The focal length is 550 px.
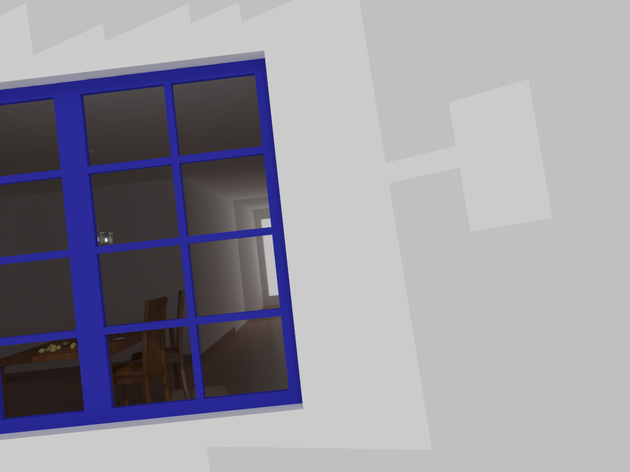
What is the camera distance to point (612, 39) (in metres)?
2.14

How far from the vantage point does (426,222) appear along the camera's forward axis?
2.14 metres

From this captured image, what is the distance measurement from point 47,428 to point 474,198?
1.97m

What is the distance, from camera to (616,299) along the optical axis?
6.94 ft

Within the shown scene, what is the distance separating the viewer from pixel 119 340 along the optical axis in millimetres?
4658

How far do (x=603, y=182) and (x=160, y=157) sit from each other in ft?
15.5

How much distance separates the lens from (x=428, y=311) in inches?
84.1

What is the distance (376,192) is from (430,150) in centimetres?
27

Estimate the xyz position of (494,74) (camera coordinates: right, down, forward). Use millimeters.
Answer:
(706, -636, 2147)

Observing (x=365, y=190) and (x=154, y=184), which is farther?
(x=154, y=184)

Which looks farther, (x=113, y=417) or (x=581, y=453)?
(x=113, y=417)

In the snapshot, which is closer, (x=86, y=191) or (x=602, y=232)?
(x=602, y=232)

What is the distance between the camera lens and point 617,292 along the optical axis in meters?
2.12

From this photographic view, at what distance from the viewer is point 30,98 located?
7.50 feet

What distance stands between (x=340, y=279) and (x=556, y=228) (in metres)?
0.87

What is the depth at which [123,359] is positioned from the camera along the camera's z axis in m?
7.40

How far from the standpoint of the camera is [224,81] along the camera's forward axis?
11.8 ft

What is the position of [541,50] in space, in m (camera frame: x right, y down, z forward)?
(0.89, -0.73, 2.15)

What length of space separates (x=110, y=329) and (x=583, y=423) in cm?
192

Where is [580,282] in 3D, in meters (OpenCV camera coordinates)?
(1.03, 0.18, 2.12)

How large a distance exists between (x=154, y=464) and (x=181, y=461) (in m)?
0.11
